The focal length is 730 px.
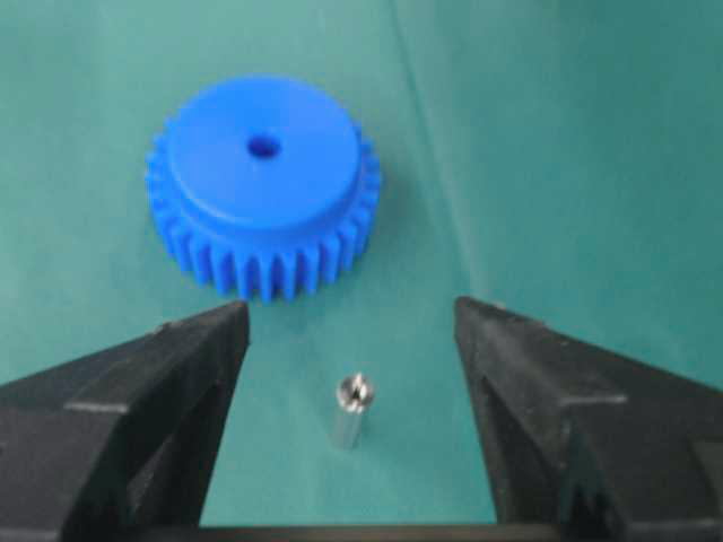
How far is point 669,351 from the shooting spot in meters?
0.287

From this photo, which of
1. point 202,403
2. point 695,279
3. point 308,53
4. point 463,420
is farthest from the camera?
point 308,53

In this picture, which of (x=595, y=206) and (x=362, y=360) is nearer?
(x=362, y=360)

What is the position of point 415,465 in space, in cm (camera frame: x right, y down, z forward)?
(2.0, 6.4, 25.7)

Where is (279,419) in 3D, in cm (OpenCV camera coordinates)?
(-2.8, 4.9, 26.2)

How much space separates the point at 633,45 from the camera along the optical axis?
1.243 feet

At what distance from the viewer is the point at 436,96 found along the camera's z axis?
35.0 cm

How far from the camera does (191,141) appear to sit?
275mm

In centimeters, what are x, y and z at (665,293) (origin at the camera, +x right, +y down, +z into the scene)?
(12.7, 0.5, 30.1)

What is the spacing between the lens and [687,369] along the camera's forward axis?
284 millimetres

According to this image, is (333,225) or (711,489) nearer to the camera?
(711,489)

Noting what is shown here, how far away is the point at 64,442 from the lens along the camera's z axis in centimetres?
8.1

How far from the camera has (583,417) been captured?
94 millimetres

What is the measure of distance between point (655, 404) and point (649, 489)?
16 millimetres

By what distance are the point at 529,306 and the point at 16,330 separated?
19.7cm

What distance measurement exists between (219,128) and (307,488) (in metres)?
0.137

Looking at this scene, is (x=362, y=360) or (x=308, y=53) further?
(x=308, y=53)

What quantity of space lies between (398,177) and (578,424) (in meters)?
0.238

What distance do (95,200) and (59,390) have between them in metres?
0.225

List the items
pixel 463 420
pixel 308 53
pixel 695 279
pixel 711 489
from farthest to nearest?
pixel 308 53 → pixel 695 279 → pixel 463 420 → pixel 711 489

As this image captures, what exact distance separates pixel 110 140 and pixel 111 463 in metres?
0.261

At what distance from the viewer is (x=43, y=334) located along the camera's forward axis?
0.273 metres

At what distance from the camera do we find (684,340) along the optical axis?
0.952ft
